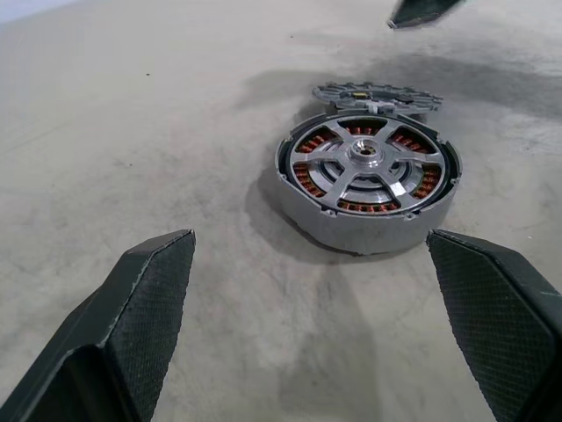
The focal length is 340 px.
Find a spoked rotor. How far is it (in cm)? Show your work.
Location: (368, 167)
Endpoints: (276, 157), (459, 181)
Size in pixels = sqrt((459 - 276)^2 + (181 - 157)^2) = 185 px
Actual size: about 8.0 cm
Depth = focal length * actual size / size in pixels = 340 * 8.0 / 185 = 14.7 cm
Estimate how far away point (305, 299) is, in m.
0.131
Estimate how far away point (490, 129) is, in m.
0.207
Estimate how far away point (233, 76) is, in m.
0.280
